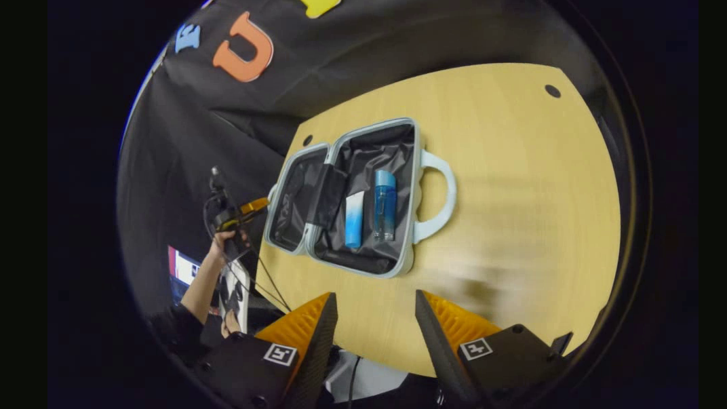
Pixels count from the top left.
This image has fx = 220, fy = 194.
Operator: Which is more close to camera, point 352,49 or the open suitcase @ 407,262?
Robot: the open suitcase @ 407,262
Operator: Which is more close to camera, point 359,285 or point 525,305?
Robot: point 525,305
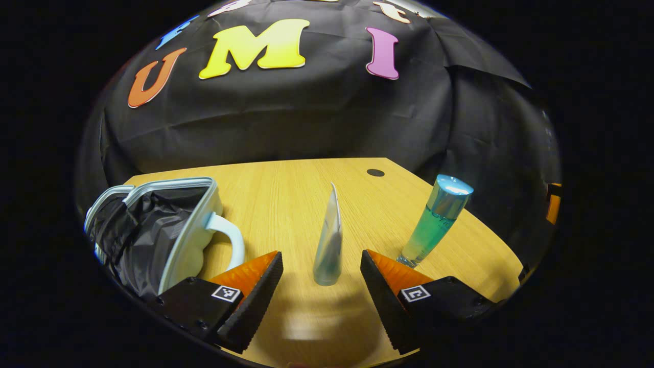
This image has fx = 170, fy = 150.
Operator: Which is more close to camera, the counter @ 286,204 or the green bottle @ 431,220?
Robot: the green bottle
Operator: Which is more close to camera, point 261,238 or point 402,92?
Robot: point 261,238
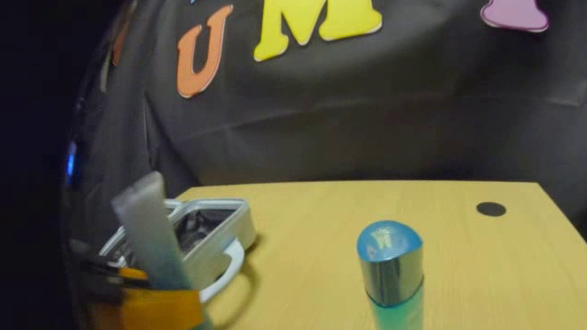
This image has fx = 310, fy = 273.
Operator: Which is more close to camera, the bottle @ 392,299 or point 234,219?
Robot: the bottle @ 392,299
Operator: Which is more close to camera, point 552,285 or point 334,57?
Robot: point 552,285
